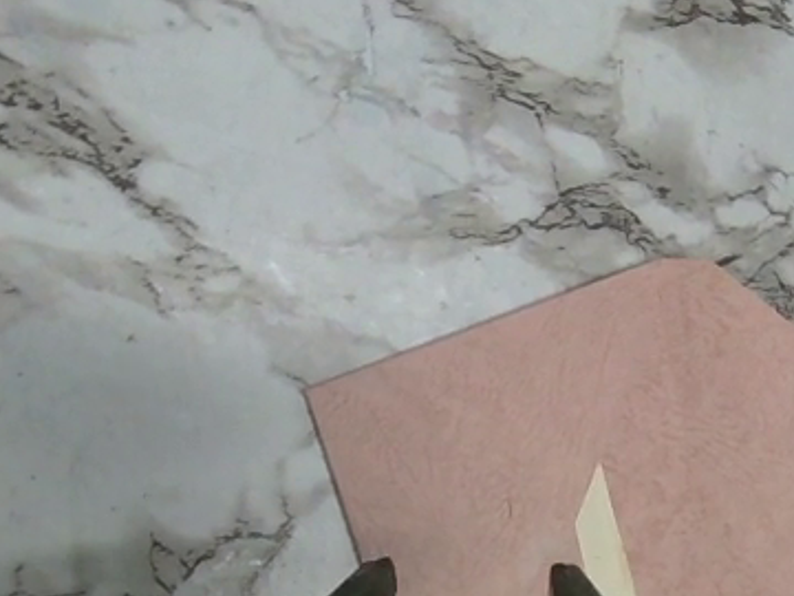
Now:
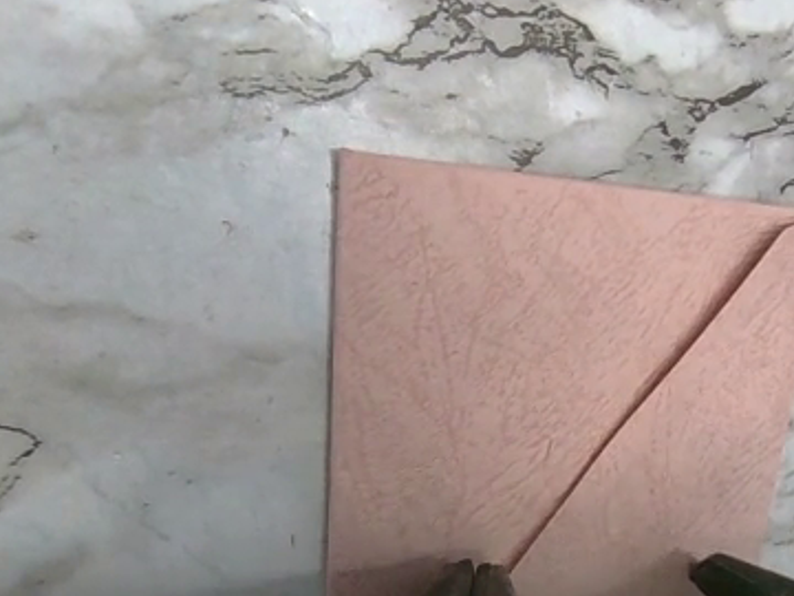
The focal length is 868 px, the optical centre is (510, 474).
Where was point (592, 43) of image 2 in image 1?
[639, 225]
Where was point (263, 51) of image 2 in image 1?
[471, 216]
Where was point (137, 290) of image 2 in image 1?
[395, 333]
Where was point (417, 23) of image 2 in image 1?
[547, 207]
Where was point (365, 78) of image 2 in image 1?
[518, 234]
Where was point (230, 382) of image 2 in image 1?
[432, 392]
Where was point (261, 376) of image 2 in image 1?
[448, 391]
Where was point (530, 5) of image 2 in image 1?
[606, 202]
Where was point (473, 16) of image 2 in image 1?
[576, 206]
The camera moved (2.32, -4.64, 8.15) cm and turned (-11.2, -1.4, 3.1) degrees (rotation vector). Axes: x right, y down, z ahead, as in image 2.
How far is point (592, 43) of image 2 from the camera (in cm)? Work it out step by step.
In image 1: (639, 225)
Lens distortion: small
Without the rotation = (639, 225) rotated by (11.2, 1.4, -3.1) degrees = (653, 18)
Disparity in x = 653 - 592 = 61 px
Pixels from centre = 653 - 510 = 143 px
Depth = (focal length * move right - pixels from centre * move ahead) / disparity = (868 * 2.32 - 143 * 8.15) / 61 = (2013.76 - 1165.45) / 61 = 848.31 / 61 = 13.9 cm
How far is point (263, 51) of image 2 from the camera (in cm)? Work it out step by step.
In image 1: (471, 216)
Lens distortion: small
Without the rotation = (471, 216) rotated by (11.2, 1.4, -3.1) degrees = (470, 20)
Disparity in x = 470 - 263 = 207 px
Pixels from centre = 470 - 510 = -40 px
Depth = (focal length * move right - pixels from centre * move ahead) / disparity = (868 * 2.32 - (-40) * 8.15) / 207 = (2013.76 - (-326)) / 207 = 2339.76 / 207 = 11.3 cm
